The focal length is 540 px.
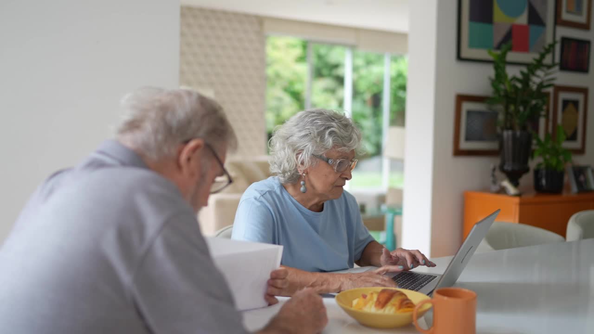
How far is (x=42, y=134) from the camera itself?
2498 mm

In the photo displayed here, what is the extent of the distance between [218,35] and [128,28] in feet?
16.7

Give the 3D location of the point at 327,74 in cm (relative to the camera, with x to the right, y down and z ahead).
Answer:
(50, -150, 881)

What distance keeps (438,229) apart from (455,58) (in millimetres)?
1269

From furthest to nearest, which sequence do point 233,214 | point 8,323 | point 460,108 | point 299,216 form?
1. point 233,214
2. point 460,108
3. point 299,216
4. point 8,323

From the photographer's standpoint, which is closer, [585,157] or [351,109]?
[585,157]

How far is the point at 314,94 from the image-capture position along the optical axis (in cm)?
891

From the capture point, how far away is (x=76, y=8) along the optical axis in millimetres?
2537

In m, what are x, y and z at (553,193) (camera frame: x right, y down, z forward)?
(1.88, 0.19, 3.98)

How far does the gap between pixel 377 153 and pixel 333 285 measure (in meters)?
7.88

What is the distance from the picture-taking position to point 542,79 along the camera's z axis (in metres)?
4.25

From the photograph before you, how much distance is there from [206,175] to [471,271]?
1092 millimetres

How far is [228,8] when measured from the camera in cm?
746

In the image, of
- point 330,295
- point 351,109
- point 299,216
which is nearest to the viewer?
point 330,295

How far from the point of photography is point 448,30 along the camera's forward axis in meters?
3.95

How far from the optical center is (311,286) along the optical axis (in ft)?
5.05

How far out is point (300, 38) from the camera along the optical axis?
820 cm

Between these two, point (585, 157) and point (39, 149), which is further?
point (585, 157)

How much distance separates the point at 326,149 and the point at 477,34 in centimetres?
264

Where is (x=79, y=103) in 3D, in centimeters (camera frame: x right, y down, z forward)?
(-103, -30, 257)

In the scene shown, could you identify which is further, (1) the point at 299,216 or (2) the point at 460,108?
(2) the point at 460,108

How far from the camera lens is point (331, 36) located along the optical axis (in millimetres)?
8398

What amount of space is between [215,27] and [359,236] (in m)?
6.06
